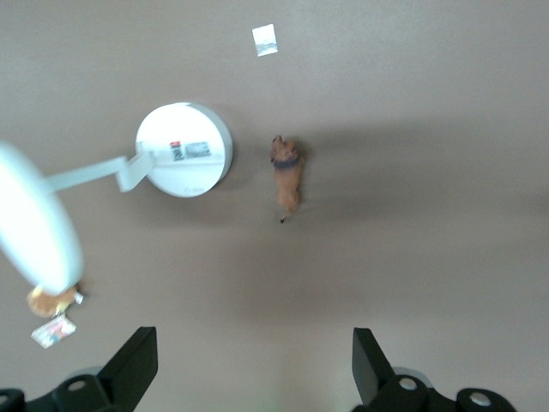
depth reading for the spot at pixel (224,189) ... 0.465 metres
straight-line distance the spot at pixel (33,336) to the spot at pixel (224,189) ... 0.517 metres
distance from the spot at pixel (47,148) to the spot at pixel (81,254) ... 0.178 metres
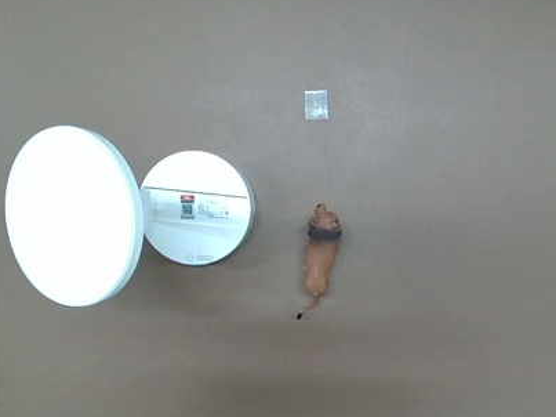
depth reading for the spot at pixel (206,308) ... 0.593 metres
straight-line distance the spot at pixel (520,274) to the spot at pixel (444,304) ... 0.089 metres
distance from the spot at pixel (195,323) to the spot at pixel (206,308) ... 0.021 metres
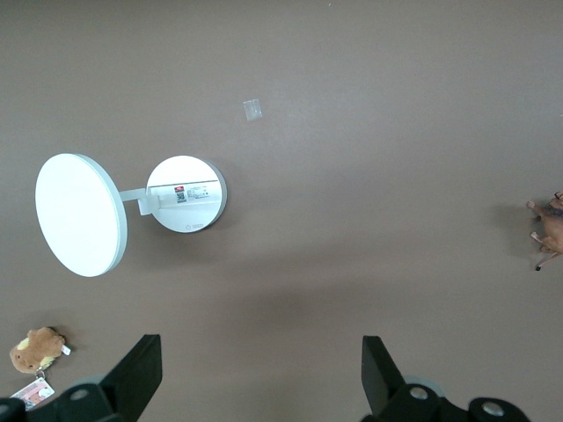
depth reading for the spot at pixel (274,275) ... 0.561 metres
straight-line distance the spot at pixel (180,349) to the spot at pixel (310,265) ... 0.267 metres
distance from the spot at pixel (274,275) to the spot at pixel (547,212) ... 0.426 metres
